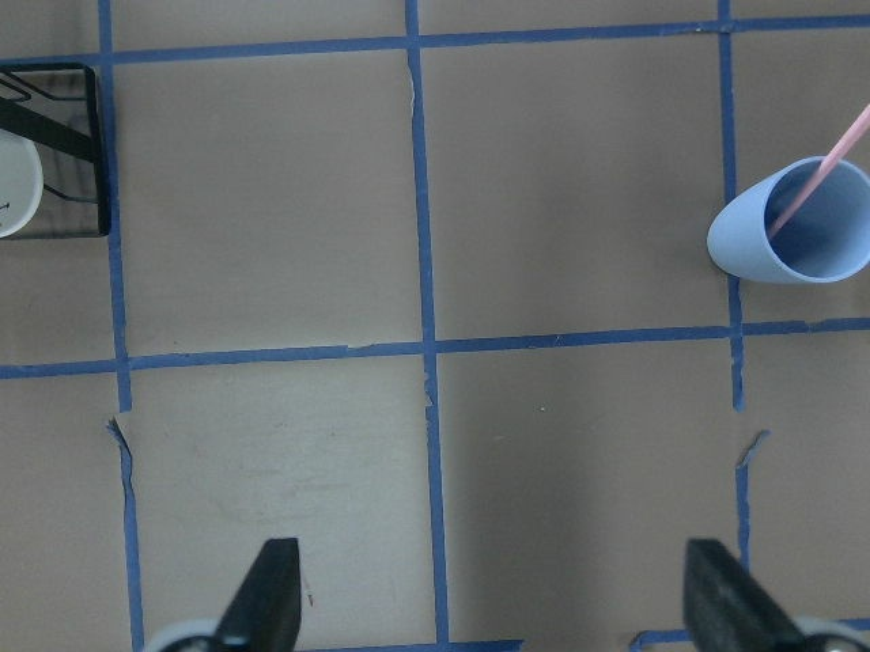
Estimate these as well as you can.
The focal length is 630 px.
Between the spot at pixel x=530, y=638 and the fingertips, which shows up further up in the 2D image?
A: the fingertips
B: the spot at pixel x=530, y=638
A
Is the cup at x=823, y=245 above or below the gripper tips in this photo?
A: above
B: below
A
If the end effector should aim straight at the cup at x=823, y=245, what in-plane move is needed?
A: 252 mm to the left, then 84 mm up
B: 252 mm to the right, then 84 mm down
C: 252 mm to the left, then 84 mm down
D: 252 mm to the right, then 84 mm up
D
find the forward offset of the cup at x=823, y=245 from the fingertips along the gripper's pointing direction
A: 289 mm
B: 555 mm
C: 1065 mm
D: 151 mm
A
